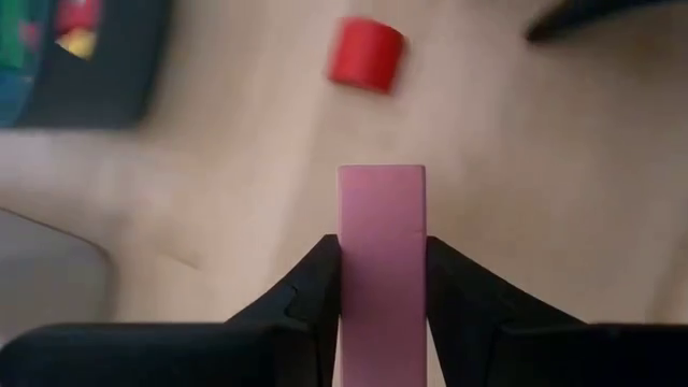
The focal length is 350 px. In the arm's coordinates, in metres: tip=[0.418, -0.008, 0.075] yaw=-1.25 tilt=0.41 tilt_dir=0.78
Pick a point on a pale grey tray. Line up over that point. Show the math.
Pale grey tray: pixel (44, 281)
Going straight down, the gripper lands at: (378, 257)
Gap right in the image ~ -0.190 m
Gap up in the image ~ -0.025 m
Image right, in the arm's axes = (cos(yaw), sin(yaw)) = (cos(-1.25), sin(-1.25)) = (0.315, -0.949)
Image up, in the arm's axes = (-sin(yaw), cos(yaw)) = (0.949, 0.315)
Move = gap right * image right + gap up * image up = -0.190 * (0.315, -0.949) + (-0.025) * (0.949, 0.315) = (-0.084, 0.172) m
Target = tip + move = (0.418, -0.008) + (-0.084, 0.172) = (0.334, 0.164) m
Length of the move = sqrt((-0.084)**2 + 0.172**2) = 0.191 m
Lined up before the move (within 0.02 m)? 0.191 >= 0.02, so no
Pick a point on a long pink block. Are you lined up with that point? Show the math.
Long pink block: pixel (383, 258)
Going straight down, the gripper lands at: (378, 257)
Gap right in the image ~ 0.003 m
Gap up in the image ~ 0.003 m
Image right, in the arm's axes = (cos(yaw), sin(yaw)) = (cos(-1.25), sin(-1.25)) = (0.315, -0.949)
Image up, in the arm's axes = (-sin(yaw), cos(yaw)) = (0.949, 0.315)
Move = gap right * image right + gap up * image up = 0.003 * (0.315, -0.949) + 0.003 * (0.949, 0.315) = (0.004, -0.002) m
Target = tip + move = (0.418, -0.008) + (0.004, -0.002) = (0.422, -0.010) m
Length of the move = sqrt(0.004**2 + (-0.002)**2) = 0.004 m
Lined up (within 0.02 m)? 0.004 < 0.02, so yes
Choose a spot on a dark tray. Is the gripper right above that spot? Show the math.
Dark tray: pixel (97, 87)
Going straight down, the gripper lands at: (378, 257)
Gap right in the image ~ -0.153 m
Gap up in the image ~ 0.079 m
Image right, in the arm's axes = (cos(yaw), sin(yaw)) = (cos(-1.25), sin(-1.25)) = (0.315, -0.949)
Image up, in the arm's axes = (-sin(yaw), cos(yaw)) = (0.949, 0.315)
Move = gap right * image right + gap up * image up = -0.153 * (0.315, -0.949) + 0.079 * (0.949, 0.315) = (0.027, 0.170) m
Target = tip + move = (0.418, -0.008) + (0.027, 0.170) = (0.445, 0.162) m
Length of the move = sqrt(0.027**2 + 0.170**2) = 0.172 m
Lined up (within 0.02 m)? 0.172 >= 0.02, so no
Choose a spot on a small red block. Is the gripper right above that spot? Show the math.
Small red block: pixel (366, 54)
Going straight down, the gripper lands at: (378, 257)
Gap right in the image ~ -0.011 m
Gap up in the image ~ 0.089 m
Image right, in the arm's axes = (cos(yaw), sin(yaw)) = (cos(-1.25), sin(-1.25)) = (0.315, -0.949)
Image up, in the arm's axes = (-sin(yaw), cos(yaw)) = (0.949, 0.315)
Move = gap right * image right + gap up * image up = -0.011 * (0.315, -0.949) + 0.089 * (0.949, 0.315) = (0.081, 0.038) m
Target = tip + move = (0.418, -0.008) + (0.081, 0.038) = (0.499, 0.030) m
Length of the move = sqrt(0.081**2 + 0.038**2) = 0.089 m
Lined up (within 0.02 m)? 0.089 >= 0.02, so no
